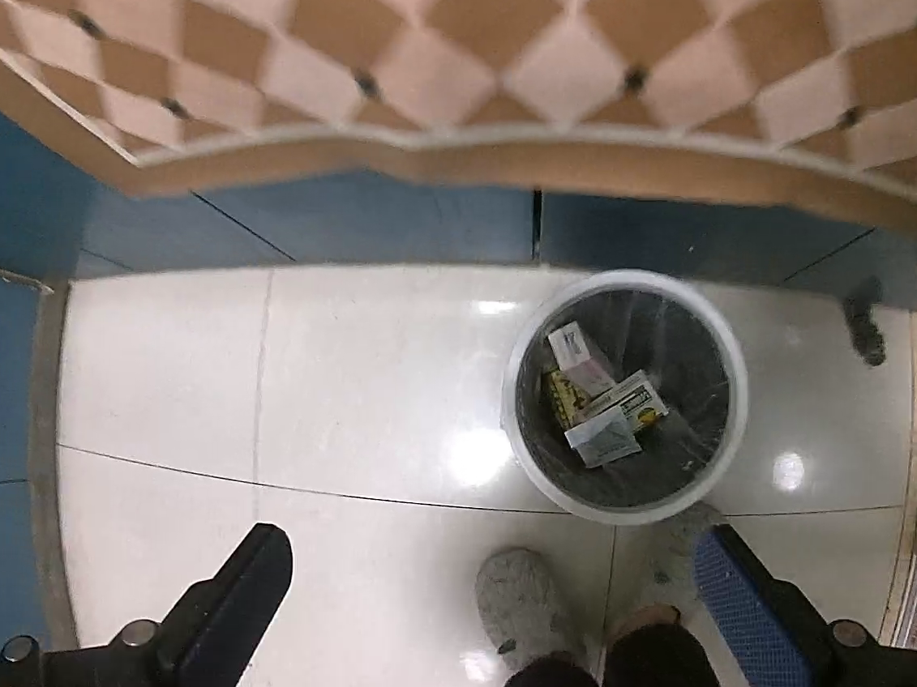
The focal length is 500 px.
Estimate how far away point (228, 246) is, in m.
0.63
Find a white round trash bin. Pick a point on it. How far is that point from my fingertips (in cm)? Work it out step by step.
Where the fingertips would meet: at (489, 514), depth ≈ 13.1 cm
White round trash bin: at (654, 325), depth ≈ 55.2 cm
Ahead = object depth − fingertip depth = 55.2 − 13.1 = 42.1 cm
Right of the fingertips ≈ 18.9 cm
Down from the fingertips ≈ -10.4 cm
Straight-line distance = √(ahead² + right² + down²) = √(42.1² + 18.9² + (-10.4)²) = 47.3 cm
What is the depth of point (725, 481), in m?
0.71
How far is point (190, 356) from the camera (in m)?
0.79
